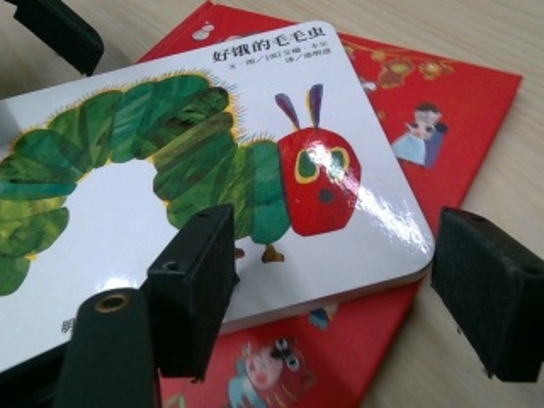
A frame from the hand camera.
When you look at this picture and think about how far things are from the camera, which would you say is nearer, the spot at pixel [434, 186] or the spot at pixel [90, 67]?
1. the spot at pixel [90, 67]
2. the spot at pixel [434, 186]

2

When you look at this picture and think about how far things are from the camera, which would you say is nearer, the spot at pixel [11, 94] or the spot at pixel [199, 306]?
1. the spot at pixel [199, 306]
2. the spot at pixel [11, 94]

1

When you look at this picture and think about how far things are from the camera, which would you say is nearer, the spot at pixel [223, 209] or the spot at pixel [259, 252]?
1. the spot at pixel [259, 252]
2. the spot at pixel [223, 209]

2

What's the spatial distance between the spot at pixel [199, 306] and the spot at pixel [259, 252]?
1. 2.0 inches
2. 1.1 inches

1

